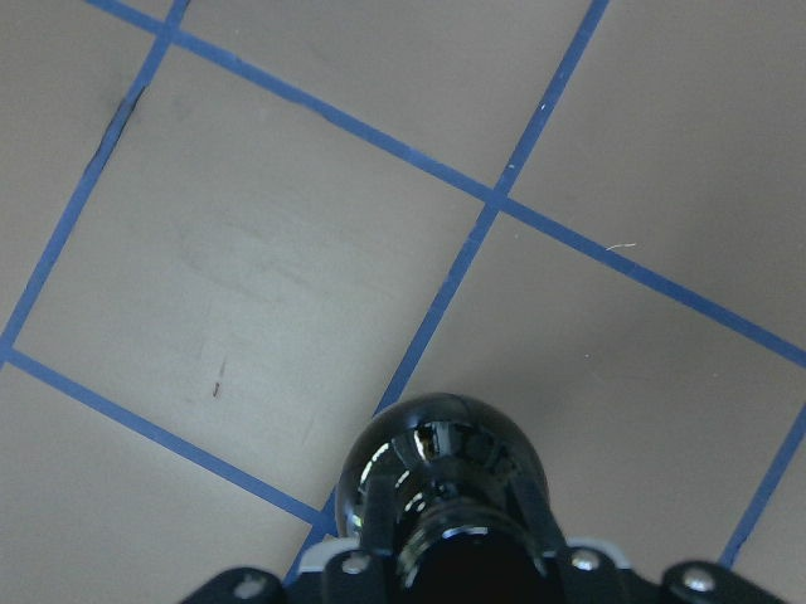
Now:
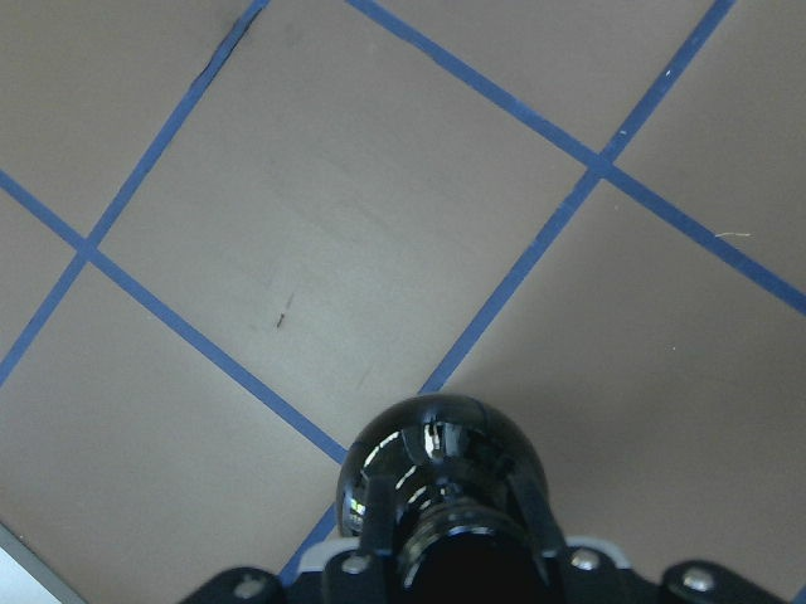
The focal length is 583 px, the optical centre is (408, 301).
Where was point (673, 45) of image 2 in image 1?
[543, 81]
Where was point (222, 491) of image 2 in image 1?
[185, 566]
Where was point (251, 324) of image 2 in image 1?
[187, 398]
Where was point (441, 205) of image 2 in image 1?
[355, 256]
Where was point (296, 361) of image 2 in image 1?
[239, 427]
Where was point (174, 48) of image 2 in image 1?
[61, 134]
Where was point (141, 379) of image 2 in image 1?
[82, 471]
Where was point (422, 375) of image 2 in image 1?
[364, 418]
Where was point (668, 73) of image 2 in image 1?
[543, 107]
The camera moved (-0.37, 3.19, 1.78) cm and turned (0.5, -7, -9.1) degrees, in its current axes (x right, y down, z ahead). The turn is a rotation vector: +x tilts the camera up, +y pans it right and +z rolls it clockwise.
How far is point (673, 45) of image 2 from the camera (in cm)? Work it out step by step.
In image 1: (543, 81)
Lens distortion: small
Corrected for the turn = (543, 81) rotated by (-0.5, 7, 9.1) degrees = (654, 109)
Shift in y = 109 − 45 = 64 px
Pixels from centre = 109 − 301 = -192 px
Depth = (focal length × move down − pixels from centre × move ahead) / shift = (583 × 3.19 − (-192) × 1.78) / 64 = (1859.77 − (-341.76)) / 64 = 2201.53 / 64 = 34.4 cm
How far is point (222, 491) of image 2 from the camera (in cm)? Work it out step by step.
In image 1: (185, 566)
Lens distortion: small
Corrected for the turn = (185, 566) rotated by (-0.5, 7, 9.1) degrees = (225, 529)
Shift in y = 529 − 491 = 38 px
Pixels from centre = 529 − 301 = 228 px
Depth = (focal length × move down − pixels from centre × move ahead) / shift = (583 × 3.19 − 228 × 1.78) / 38 = (1859.77 − 405.84) / 38 = 1453.93 / 38 = 38.3 cm
